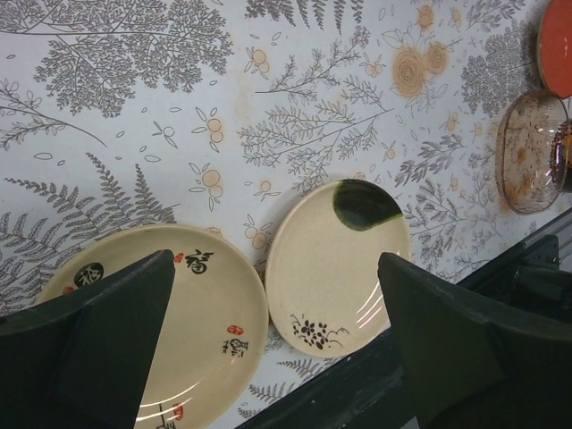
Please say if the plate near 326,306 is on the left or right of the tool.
Right
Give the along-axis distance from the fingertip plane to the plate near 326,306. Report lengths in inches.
2.1 inches
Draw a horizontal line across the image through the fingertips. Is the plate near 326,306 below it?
Yes
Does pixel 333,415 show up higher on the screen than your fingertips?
No
